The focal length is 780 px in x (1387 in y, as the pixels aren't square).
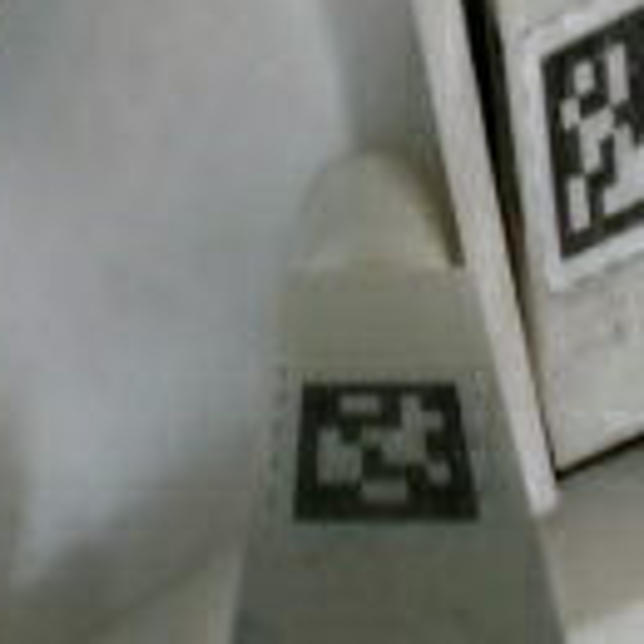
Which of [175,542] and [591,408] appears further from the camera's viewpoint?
[175,542]

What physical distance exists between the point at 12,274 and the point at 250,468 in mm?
54

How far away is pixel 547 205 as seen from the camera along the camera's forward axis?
129mm

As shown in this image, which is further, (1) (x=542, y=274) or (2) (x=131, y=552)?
(2) (x=131, y=552)

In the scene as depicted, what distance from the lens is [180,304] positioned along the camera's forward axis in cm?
16.2

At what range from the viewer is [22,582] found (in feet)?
0.581

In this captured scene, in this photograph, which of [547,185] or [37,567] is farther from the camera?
[37,567]

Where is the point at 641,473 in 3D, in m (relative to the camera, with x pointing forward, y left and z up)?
(0.161, -0.066, -0.018)

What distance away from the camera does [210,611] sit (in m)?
0.168

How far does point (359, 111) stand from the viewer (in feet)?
0.501

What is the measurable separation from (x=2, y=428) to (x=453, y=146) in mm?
102

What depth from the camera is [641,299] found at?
13.1cm

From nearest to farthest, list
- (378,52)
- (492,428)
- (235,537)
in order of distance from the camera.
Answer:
(492,428) < (378,52) < (235,537)

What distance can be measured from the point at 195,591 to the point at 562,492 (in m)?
0.081

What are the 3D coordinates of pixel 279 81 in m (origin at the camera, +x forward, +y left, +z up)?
(0.152, 0.008, 0.026)

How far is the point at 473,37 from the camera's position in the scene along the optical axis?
14.4 centimetres

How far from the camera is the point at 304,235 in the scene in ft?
0.487

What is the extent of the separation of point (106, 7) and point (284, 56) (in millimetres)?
34

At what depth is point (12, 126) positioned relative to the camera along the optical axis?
0.512 feet

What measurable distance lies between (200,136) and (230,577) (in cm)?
5.4

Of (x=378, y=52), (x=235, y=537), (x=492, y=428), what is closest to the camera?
(x=492, y=428)

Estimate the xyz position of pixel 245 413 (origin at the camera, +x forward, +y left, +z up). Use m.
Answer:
(0.167, 0.016, -0.011)
